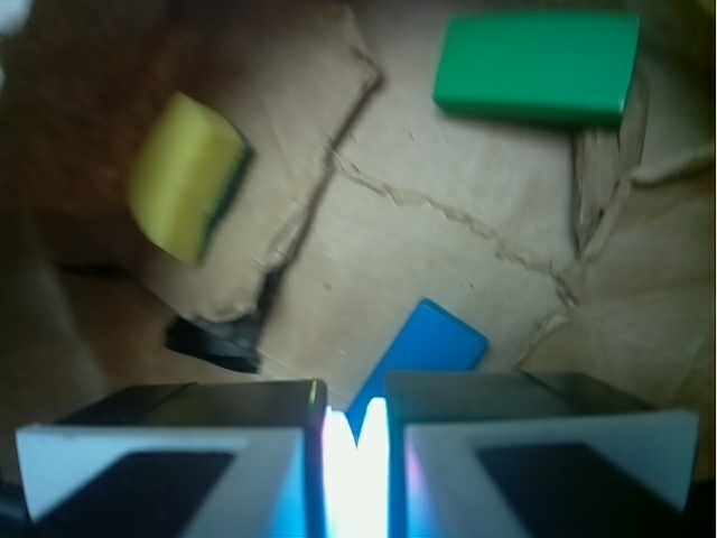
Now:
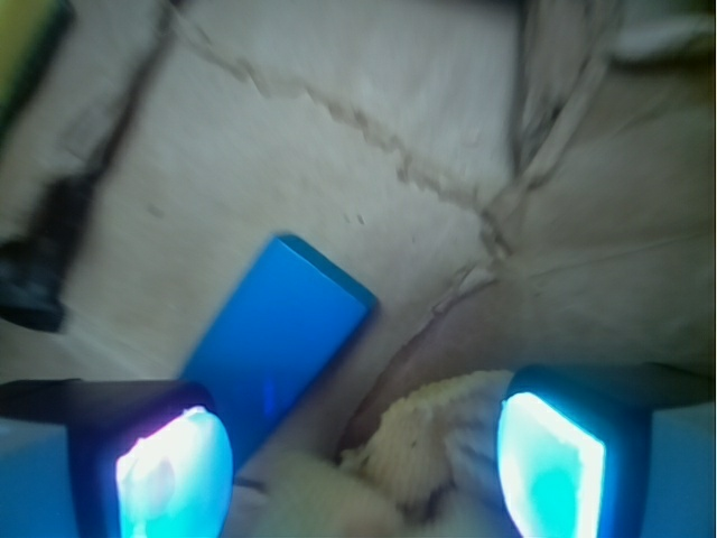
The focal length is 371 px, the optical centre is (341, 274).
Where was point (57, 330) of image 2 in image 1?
[256, 371]
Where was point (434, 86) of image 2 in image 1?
[516, 196]
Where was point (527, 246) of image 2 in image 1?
[589, 297]
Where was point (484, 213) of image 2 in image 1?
[558, 278]
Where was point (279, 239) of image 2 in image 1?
[423, 302]
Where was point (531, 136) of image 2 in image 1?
[585, 230]
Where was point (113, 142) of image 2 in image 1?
[295, 241]
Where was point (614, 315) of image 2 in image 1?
[655, 340]
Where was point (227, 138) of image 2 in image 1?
[375, 235]
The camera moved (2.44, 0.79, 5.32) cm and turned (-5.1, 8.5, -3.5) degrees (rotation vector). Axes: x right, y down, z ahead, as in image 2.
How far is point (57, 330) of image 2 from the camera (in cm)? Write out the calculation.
Match in image 1: (256, 371)
Lens distortion: too large to triangulate
Depth by eye ≈ 11.7 cm
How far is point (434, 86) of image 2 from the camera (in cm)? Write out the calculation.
Match in image 1: (516, 196)
Lens distortion: small
Corrected for the turn = (516, 196) rotated by (5.1, -8.5, 3.5) degrees = (461, 175)
Shift in y = 175 - 86 = 89 px
Pixels from centre = 175 - 274 = -99 px
Depth = (focal length * move down - pixels from centre * move ahead) / shift = (371 * 0.79 - (-99) * 5.32) / 89 = (293.09 - (-526.68)) / 89 = 819.77 / 89 = 9.2 cm
